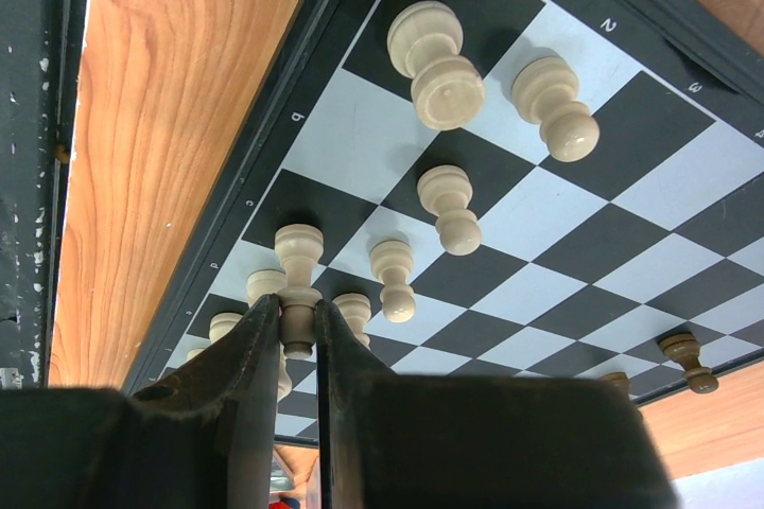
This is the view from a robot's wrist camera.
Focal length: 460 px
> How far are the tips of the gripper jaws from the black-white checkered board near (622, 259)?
Approx. 131 millimetres.
